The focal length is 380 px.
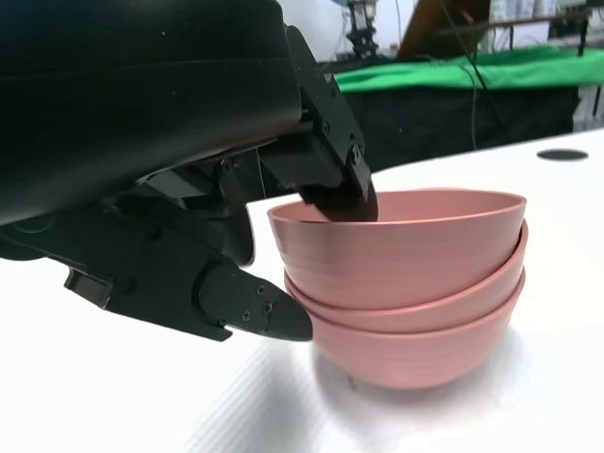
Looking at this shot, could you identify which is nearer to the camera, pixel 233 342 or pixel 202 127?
pixel 202 127

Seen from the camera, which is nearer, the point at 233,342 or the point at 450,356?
the point at 450,356

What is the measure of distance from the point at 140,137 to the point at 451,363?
0.462ft

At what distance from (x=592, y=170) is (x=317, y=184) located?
1.508 feet

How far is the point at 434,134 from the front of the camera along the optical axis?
812 millimetres

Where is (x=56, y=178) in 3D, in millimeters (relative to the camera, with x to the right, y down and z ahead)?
(-36, -7, 56)

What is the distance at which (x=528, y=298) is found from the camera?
9.59 inches

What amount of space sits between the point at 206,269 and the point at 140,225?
0.072ft

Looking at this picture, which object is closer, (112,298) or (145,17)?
(145,17)

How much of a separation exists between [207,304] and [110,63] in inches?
2.50

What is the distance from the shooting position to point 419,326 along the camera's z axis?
141 mm

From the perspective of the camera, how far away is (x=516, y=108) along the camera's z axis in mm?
829

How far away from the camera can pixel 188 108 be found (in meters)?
0.068

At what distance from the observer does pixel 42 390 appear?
22.8 cm

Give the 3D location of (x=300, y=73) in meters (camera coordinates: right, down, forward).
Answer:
(0.000, -0.040, 0.101)

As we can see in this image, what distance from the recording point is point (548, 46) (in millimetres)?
924

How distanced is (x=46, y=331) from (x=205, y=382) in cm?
15.0

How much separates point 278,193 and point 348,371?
2.031 ft

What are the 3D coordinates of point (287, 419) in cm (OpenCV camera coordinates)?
(-0.7, 9.4, 18.7)

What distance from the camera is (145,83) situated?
2.45 inches

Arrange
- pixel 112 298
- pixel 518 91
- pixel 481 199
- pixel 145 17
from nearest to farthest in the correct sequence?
pixel 145 17, pixel 112 298, pixel 481 199, pixel 518 91

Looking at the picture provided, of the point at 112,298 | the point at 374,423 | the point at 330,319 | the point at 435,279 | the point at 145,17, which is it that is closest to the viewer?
the point at 145,17

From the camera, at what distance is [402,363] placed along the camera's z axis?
151 millimetres
